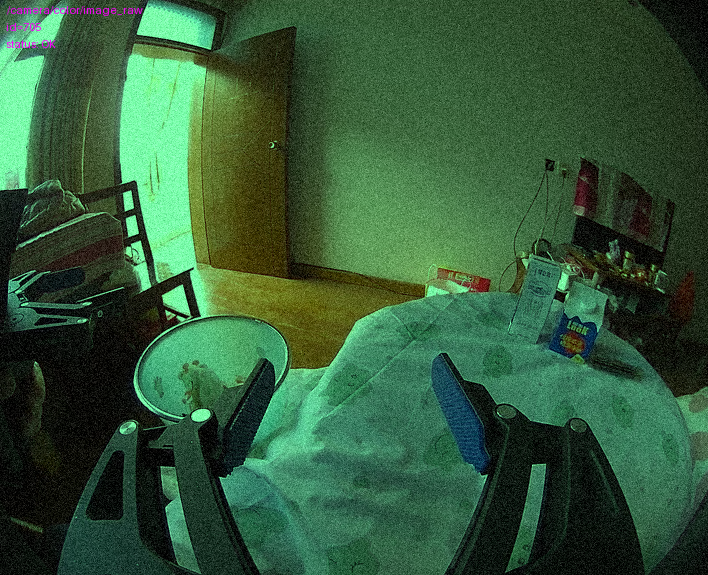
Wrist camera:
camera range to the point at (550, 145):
4 feet
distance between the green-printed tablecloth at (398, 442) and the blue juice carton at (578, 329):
1 foot
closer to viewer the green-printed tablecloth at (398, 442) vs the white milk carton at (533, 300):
The green-printed tablecloth
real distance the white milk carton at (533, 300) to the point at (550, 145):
5 feet
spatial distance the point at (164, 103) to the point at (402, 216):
12 feet
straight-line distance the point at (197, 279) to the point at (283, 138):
4 feet
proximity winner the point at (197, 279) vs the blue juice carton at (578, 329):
The blue juice carton at (578, 329)
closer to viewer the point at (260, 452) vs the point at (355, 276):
The point at (260, 452)
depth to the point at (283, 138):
5 feet
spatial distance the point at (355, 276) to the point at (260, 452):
6 feet
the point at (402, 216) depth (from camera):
6 feet
